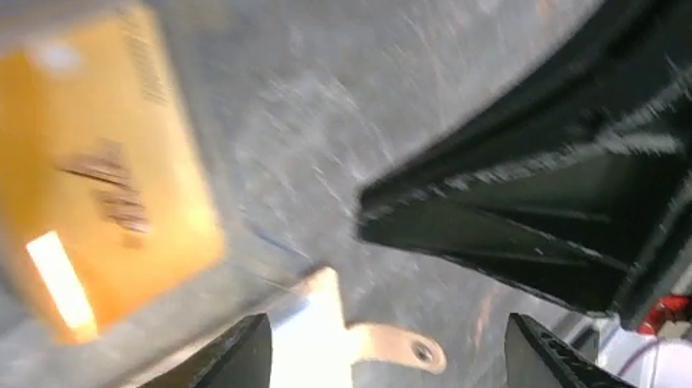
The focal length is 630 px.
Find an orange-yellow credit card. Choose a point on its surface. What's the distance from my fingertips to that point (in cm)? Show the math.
Where the fingertips would meet: at (387, 326), depth ≈ 14.9 cm
Orange-yellow credit card: at (51, 124), depth ≈ 15.5 cm
Ahead = object depth - fingertip depth = 15.5 - 14.9 = 0.6 cm
Right of the fingertips ≈ -8.4 cm
Down from the fingertips ≈ -5.0 cm
Straight-line distance = √(ahead² + right² + down²) = √(0.6² + (-8.4)² + (-5.0)²) = 9.8 cm
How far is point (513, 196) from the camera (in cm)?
17.0
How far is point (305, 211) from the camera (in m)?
0.273
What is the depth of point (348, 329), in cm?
31.8
